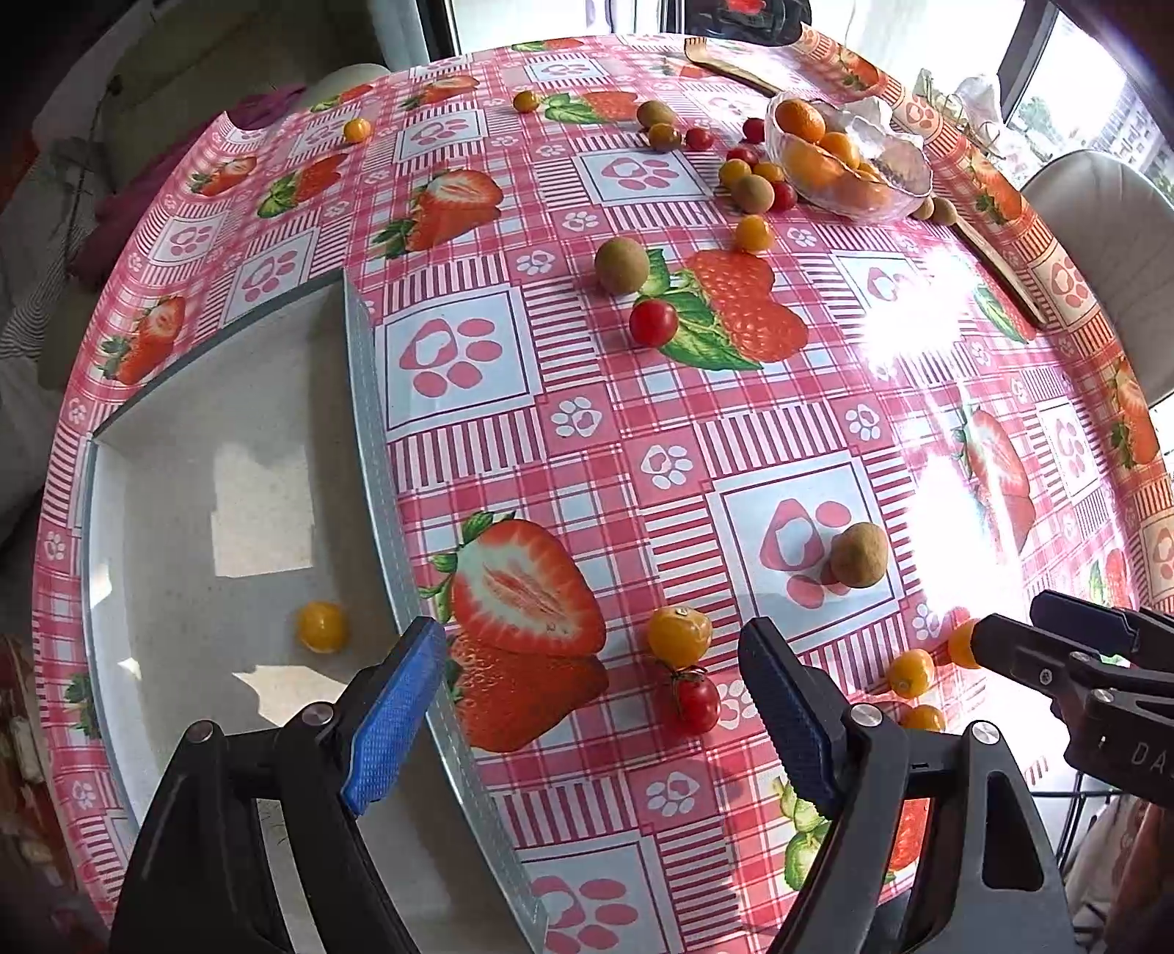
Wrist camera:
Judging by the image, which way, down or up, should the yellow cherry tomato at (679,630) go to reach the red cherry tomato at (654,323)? Up
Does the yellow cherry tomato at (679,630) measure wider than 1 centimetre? Yes
